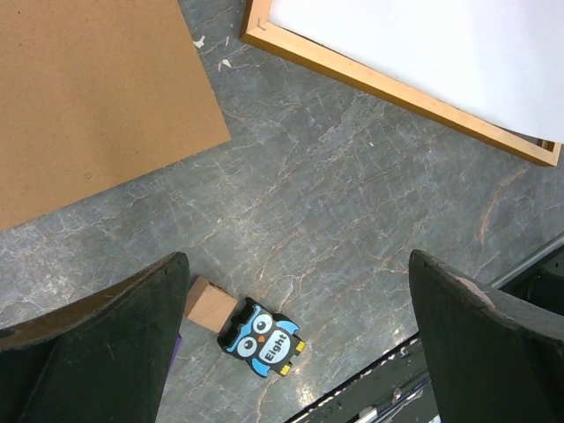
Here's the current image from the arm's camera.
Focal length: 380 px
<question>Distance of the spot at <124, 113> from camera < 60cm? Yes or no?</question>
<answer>yes</answer>
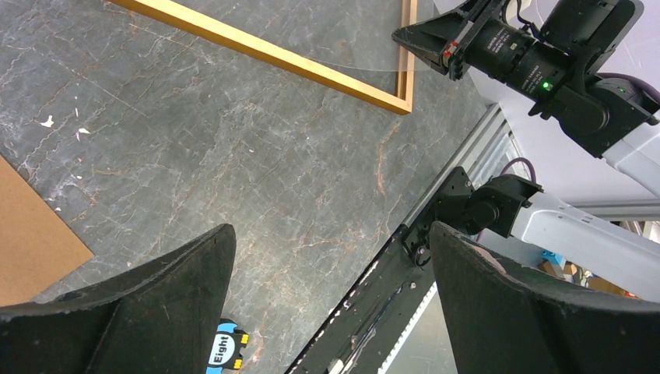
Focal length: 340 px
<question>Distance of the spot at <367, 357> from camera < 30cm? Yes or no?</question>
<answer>no</answer>
